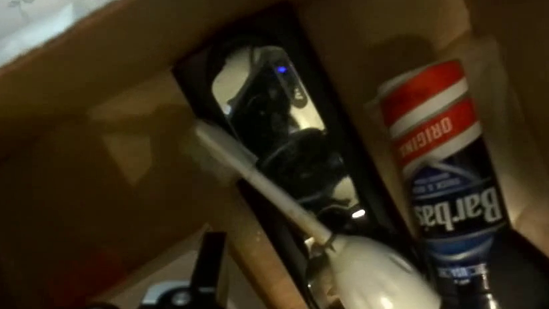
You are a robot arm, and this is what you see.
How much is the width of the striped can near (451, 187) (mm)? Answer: ~33 mm
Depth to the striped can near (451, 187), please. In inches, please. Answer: ~7.3 in
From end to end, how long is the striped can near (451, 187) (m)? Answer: ~0.086 m
